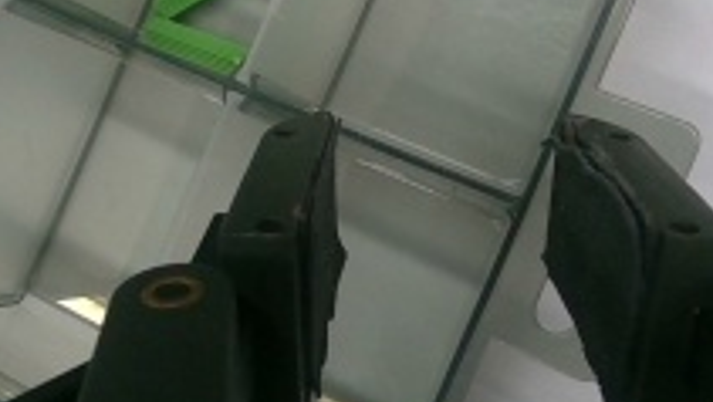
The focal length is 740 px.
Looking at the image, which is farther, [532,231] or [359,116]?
[359,116]

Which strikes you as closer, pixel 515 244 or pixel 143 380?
pixel 143 380

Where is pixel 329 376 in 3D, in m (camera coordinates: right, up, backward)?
(-0.005, -0.036, -0.154)

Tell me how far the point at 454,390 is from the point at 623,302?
0.042 m

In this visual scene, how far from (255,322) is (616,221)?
0.125 feet

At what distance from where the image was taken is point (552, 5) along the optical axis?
14.5 centimetres

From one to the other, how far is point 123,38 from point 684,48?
0.343 ft

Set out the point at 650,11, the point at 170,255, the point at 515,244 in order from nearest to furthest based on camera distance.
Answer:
the point at 515,244 < the point at 650,11 < the point at 170,255

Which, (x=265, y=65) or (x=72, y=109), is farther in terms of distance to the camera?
(x=72, y=109)

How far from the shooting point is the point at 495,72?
14.7 centimetres

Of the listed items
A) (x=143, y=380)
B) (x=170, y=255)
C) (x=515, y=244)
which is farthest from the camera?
(x=170, y=255)

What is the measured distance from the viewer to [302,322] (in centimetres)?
7.6

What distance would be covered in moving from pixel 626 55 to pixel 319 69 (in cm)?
6.1

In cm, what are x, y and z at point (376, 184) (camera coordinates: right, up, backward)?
(0.4, 0.4, -15.2)

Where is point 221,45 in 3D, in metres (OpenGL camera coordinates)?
(-0.029, 0.033, -0.156)

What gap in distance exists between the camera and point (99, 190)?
0.167 meters

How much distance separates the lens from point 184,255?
161 millimetres

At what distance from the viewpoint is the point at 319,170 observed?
0.084 metres

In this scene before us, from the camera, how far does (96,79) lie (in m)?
0.161

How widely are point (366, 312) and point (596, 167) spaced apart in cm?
7.9

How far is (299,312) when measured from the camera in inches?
2.86

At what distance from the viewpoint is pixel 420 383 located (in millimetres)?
149

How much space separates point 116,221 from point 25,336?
0.113 ft
